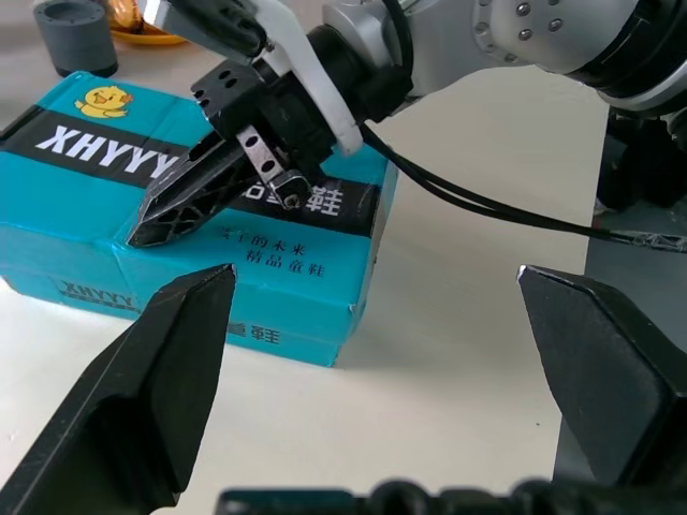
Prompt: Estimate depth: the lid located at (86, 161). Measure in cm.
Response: 22.1 cm

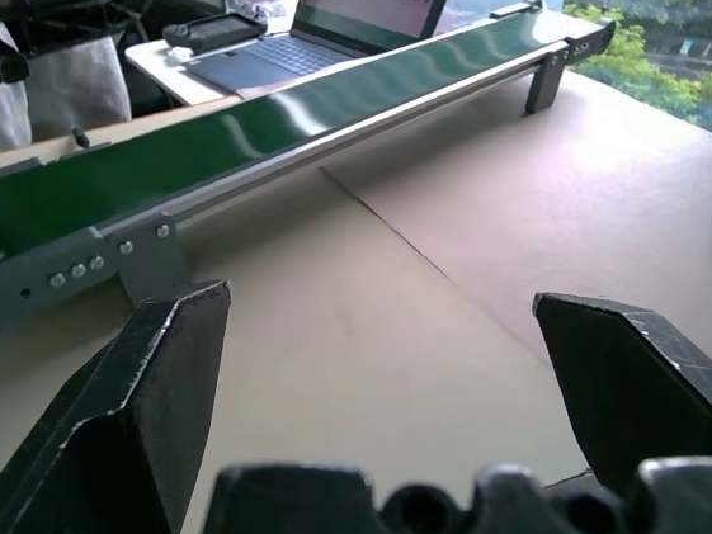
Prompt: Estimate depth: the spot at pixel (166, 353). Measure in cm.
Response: 6.8 cm

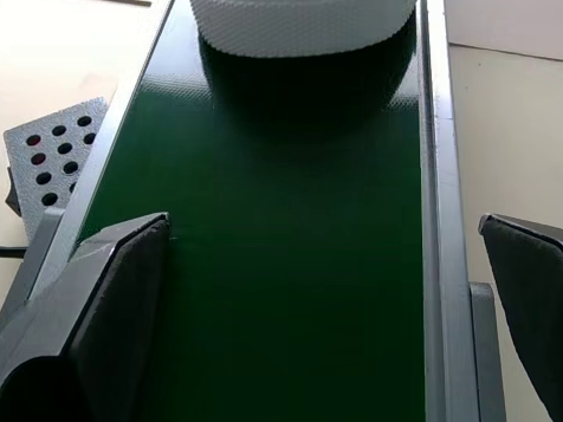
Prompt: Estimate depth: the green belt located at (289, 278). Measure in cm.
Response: 10.1 cm

